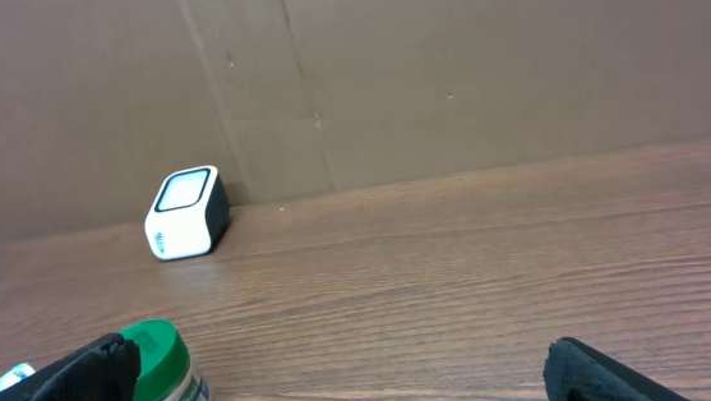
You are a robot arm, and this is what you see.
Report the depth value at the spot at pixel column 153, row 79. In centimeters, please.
63 centimeters.
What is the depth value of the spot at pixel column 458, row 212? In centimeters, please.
51 centimeters.
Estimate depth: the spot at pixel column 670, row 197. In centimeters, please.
44 centimeters.
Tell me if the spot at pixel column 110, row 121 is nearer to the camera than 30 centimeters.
No.
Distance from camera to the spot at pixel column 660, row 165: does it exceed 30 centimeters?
Yes.
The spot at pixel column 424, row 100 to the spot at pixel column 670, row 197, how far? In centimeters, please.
31 centimeters.
